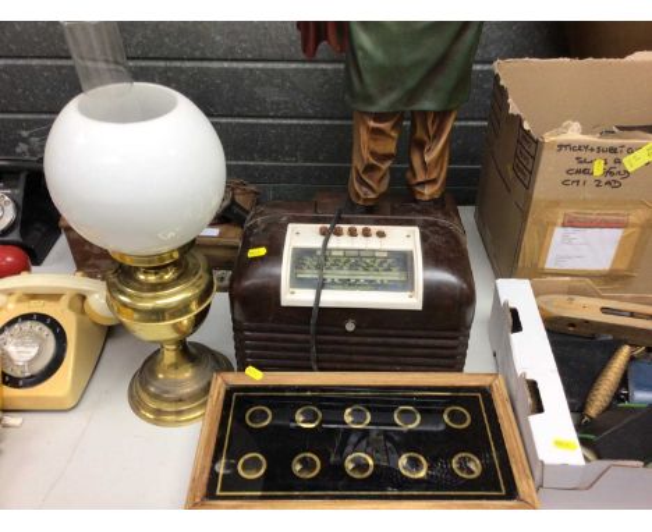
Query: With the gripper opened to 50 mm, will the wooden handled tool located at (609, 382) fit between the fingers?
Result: Yep.
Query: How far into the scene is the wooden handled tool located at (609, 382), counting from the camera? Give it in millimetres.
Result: Roughly 1248 mm.
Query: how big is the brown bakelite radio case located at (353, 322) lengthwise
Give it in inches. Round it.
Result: Roughly 13 in.
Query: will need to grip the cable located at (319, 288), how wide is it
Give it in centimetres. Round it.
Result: Roughly 1 cm.
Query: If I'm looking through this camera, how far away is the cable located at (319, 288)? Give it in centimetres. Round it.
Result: Roughly 119 cm.
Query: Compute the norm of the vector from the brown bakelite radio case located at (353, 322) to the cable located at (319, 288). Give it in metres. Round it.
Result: Roughly 0.06 m.
